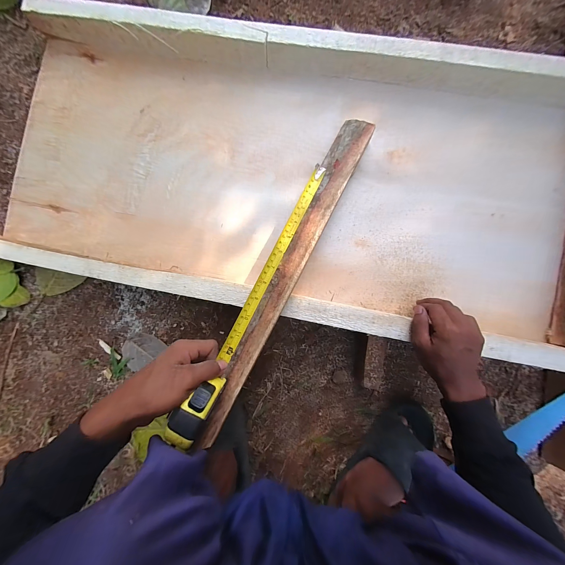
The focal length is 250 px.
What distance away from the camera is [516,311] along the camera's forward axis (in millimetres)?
439

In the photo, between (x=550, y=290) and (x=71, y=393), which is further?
(x=71, y=393)

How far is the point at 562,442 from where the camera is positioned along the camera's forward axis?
48.4cm

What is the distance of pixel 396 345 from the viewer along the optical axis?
0.524 m

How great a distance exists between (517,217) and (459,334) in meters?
0.269

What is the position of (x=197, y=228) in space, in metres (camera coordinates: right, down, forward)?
(-0.168, -0.108, 0.490)

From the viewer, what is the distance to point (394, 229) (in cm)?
46.0

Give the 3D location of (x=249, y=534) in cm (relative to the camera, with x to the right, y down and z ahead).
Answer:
(-3.5, 26.5, 26.0)

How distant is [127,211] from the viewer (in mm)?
499

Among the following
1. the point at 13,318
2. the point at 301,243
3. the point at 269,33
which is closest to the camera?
the point at 301,243

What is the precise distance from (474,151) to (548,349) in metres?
0.360

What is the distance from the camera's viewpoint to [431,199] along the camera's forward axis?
45.7 cm

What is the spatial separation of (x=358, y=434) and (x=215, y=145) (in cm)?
65.7

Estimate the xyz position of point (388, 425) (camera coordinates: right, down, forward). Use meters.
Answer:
(0.216, 0.291, 0.504)

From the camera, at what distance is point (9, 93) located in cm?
52.8

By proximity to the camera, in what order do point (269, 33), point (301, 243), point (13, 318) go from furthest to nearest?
point (13, 318) → point (269, 33) → point (301, 243)

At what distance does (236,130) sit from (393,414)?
0.654 meters

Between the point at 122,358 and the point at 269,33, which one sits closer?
the point at 269,33

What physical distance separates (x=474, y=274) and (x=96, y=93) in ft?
2.718

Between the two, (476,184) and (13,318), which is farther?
(13,318)

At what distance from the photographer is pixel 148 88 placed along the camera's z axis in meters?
0.509

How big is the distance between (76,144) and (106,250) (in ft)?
0.741

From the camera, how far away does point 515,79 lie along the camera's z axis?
0.417 meters
